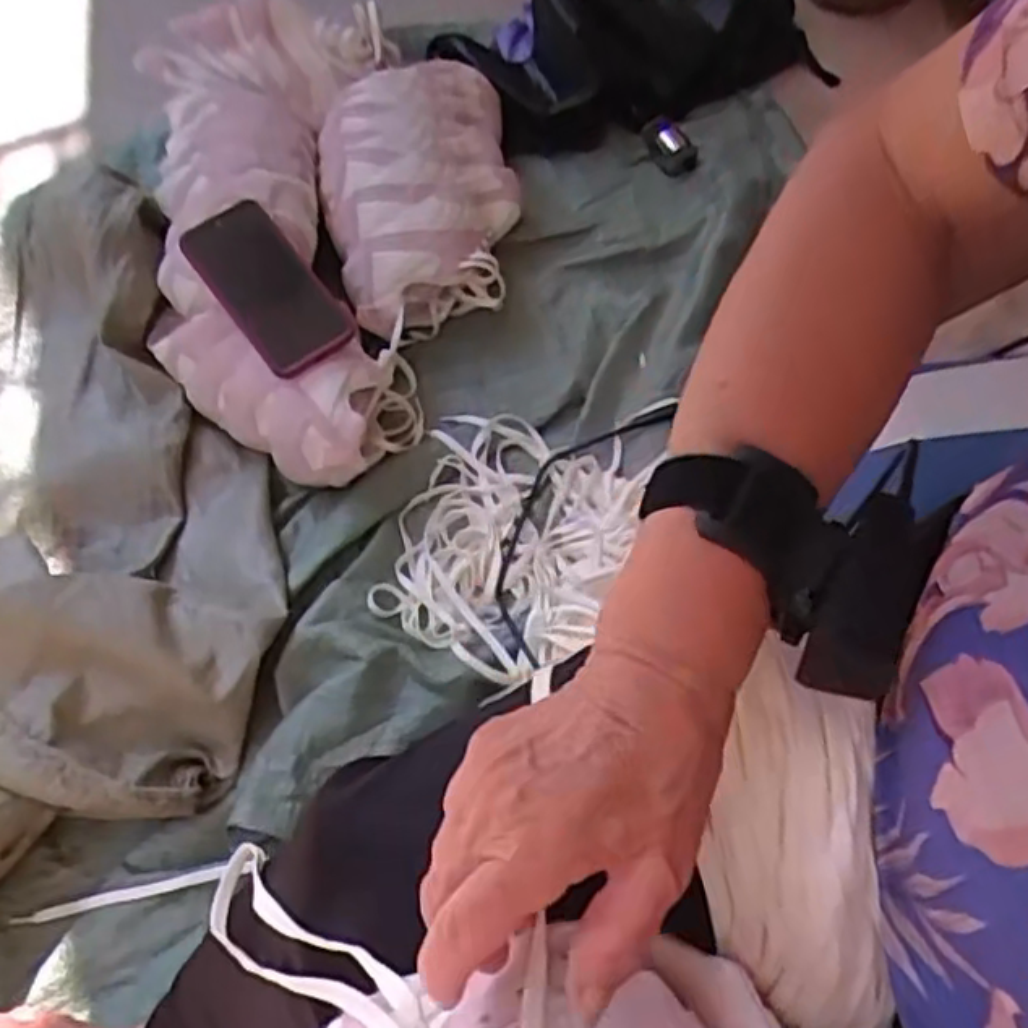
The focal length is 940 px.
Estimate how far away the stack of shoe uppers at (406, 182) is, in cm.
103.1
